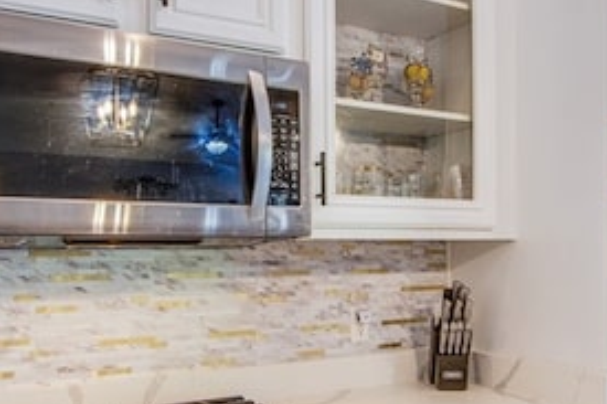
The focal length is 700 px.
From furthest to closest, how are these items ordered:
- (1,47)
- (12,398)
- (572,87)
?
(572,87) → (12,398) → (1,47)

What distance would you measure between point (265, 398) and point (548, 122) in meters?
1.11

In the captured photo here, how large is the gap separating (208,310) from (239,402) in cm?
26

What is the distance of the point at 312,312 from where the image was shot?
2.06 m

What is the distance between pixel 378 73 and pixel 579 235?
2.35 feet

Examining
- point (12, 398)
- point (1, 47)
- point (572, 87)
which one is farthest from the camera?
point (572, 87)

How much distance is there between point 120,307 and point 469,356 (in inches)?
41.1

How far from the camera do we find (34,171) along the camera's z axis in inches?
53.5

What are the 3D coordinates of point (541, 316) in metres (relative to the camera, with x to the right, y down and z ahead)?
(0.68, 0.33, 1.97)

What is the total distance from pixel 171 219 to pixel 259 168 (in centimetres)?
22

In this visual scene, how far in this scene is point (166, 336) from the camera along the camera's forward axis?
1.83 meters

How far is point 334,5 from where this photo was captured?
1.83 meters

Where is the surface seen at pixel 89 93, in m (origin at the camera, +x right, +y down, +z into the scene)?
(-0.43, -0.21, 1.43)

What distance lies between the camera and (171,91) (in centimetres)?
151

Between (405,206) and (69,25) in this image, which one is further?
(405,206)

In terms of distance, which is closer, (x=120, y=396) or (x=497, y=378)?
(x=120, y=396)

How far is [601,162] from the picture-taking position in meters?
1.83

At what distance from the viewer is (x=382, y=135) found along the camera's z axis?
196cm

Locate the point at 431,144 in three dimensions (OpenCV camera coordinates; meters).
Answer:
(0.37, -0.16, 2.04)

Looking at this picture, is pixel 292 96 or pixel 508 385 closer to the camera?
pixel 292 96

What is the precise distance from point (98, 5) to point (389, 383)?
1371 millimetres

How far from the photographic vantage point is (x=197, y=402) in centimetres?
178

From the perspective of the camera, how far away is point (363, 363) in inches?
83.4
